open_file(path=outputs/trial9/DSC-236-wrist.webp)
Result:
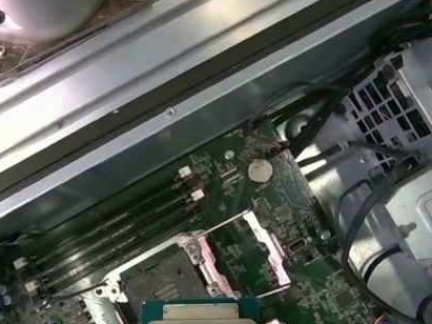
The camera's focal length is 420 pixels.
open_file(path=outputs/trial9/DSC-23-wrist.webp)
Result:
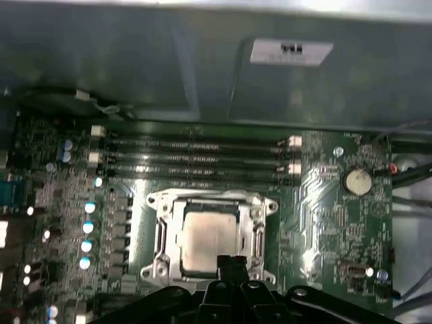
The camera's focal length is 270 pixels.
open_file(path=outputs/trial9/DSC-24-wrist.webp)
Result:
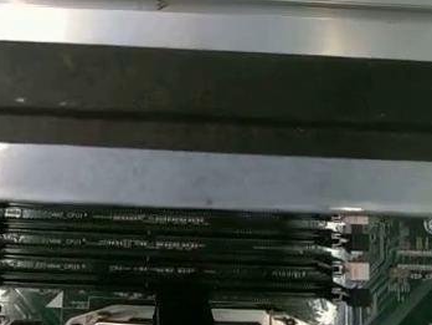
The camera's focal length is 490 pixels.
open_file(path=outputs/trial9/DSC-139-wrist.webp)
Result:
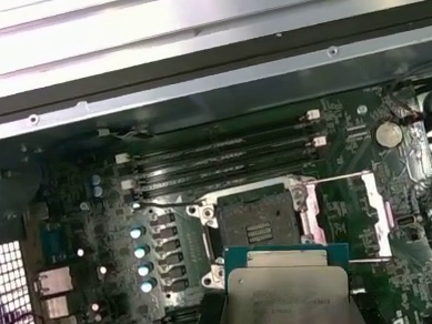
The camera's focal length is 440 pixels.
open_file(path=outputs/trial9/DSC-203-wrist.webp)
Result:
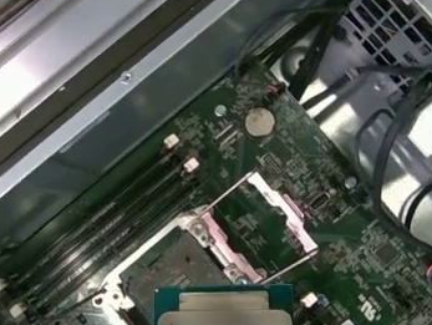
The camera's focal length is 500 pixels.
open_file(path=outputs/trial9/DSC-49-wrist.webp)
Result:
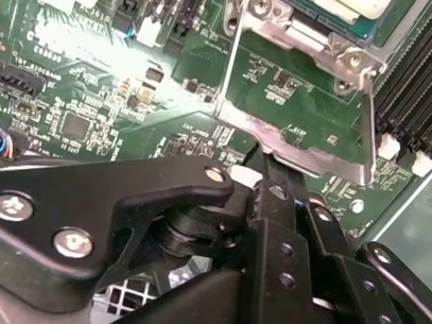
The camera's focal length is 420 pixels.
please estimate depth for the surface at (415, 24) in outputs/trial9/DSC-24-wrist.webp Its depth is about 25.3 cm.
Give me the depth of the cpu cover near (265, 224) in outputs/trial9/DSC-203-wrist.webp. Maybe 33.5 cm.
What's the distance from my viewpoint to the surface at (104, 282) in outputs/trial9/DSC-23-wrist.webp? I'd say 20.2 cm.
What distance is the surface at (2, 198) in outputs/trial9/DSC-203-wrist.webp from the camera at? Around 19.1 cm.
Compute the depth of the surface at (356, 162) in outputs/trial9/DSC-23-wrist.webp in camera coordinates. About 21.3 cm from the camera.
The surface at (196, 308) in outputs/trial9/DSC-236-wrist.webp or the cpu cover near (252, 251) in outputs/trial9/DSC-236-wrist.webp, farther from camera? The cpu cover near (252, 251) in outputs/trial9/DSC-236-wrist.webp, it's more distant.
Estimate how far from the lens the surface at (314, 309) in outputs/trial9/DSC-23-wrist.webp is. Its depth is about 10.0 cm.
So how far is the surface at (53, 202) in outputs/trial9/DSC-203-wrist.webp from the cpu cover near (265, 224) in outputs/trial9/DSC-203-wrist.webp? Estimated: 14.1 cm.
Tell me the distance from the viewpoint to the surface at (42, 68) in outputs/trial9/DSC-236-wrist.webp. Estimated at 37.1 cm.
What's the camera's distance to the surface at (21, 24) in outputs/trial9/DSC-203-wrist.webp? The camera is 36.7 cm from the surface at (21, 24) in outputs/trial9/DSC-203-wrist.webp.
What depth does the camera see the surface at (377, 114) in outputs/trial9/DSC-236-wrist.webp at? About 33.0 cm.
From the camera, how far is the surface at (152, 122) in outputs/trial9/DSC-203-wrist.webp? The surface at (152, 122) in outputs/trial9/DSC-203-wrist.webp sits about 32.0 cm away.
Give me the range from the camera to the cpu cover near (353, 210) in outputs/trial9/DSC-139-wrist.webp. I'd say 33.1 cm.
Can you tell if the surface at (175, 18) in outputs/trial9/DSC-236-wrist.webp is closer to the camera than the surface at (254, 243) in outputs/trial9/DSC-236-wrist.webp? No.
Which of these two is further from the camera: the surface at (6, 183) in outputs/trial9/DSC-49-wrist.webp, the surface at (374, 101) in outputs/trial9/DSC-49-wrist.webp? That's the surface at (374, 101) in outputs/trial9/DSC-49-wrist.webp.
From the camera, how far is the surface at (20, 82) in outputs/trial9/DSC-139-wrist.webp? It's 39.1 cm away.
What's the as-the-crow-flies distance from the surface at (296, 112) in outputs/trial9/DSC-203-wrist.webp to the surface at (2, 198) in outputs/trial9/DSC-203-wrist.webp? They're about 21.1 cm apart.
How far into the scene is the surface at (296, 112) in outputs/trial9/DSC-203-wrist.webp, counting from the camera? The surface at (296, 112) in outputs/trial9/DSC-203-wrist.webp sits about 34.2 cm away.
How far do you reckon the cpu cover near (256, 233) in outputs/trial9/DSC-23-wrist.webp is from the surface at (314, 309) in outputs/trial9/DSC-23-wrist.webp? About 10.1 cm.
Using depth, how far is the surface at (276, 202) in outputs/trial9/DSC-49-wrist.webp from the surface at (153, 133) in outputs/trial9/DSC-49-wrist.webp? Best guess: 9.6 cm.
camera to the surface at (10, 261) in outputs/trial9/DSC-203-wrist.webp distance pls That's 32.7 cm.
